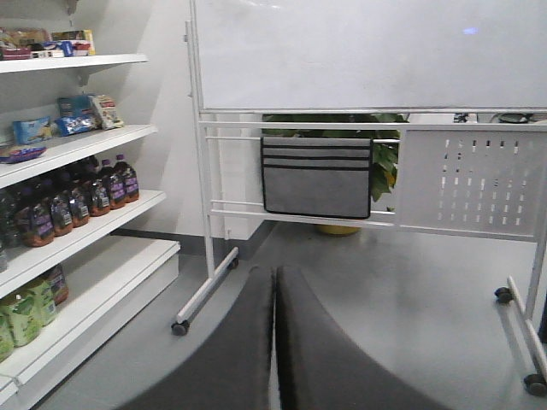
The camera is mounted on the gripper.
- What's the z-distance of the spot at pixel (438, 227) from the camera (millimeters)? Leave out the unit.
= 1449
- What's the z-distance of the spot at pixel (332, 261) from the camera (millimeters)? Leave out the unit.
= 2070
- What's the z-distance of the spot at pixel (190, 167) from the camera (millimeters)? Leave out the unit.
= 2050
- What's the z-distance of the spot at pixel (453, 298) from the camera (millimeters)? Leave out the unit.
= 1745
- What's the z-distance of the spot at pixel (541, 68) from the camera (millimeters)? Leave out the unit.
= 1208
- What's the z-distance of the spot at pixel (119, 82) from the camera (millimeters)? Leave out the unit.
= 1999
